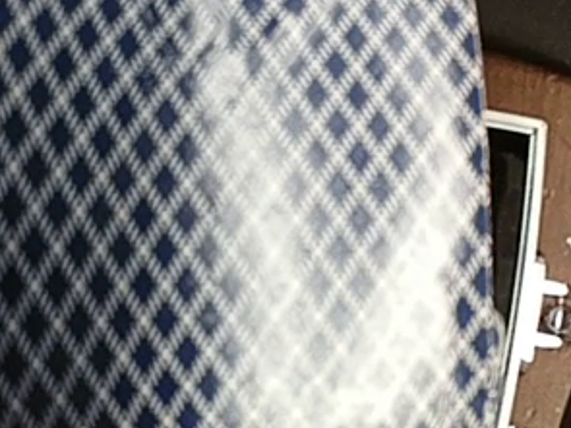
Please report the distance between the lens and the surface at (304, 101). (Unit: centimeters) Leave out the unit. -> 5.9
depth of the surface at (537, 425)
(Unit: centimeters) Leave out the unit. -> 19.0
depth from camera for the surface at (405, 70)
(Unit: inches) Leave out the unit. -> 2.5
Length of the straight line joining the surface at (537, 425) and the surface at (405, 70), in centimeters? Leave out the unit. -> 16.6
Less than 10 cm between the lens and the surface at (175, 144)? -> yes
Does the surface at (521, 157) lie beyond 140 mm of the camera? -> yes
